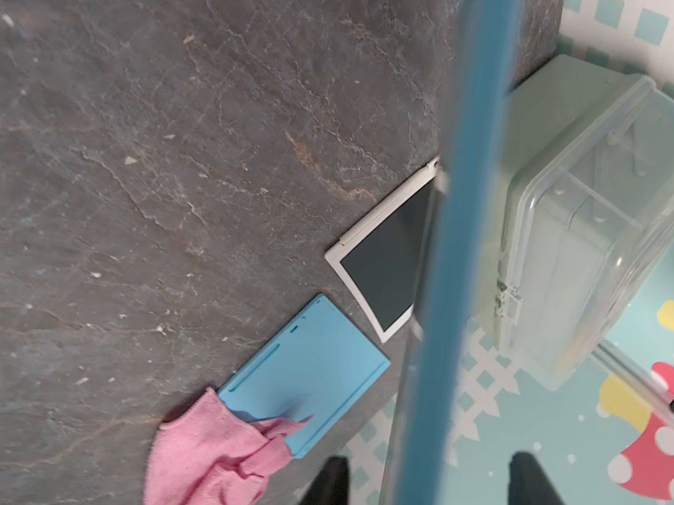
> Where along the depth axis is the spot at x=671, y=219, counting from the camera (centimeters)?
34.5 centimeters
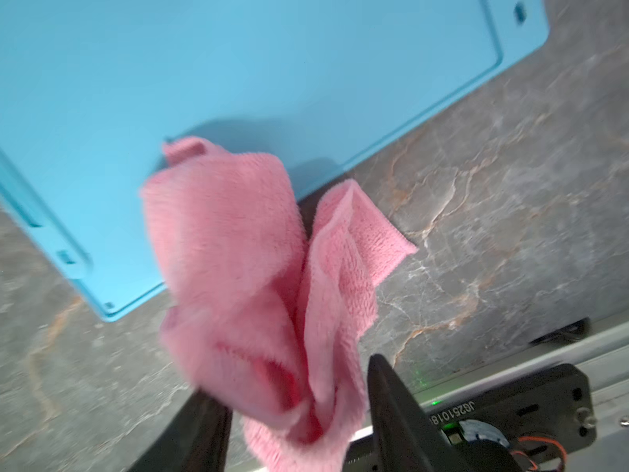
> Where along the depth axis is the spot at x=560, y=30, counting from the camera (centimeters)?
14.2 centimeters
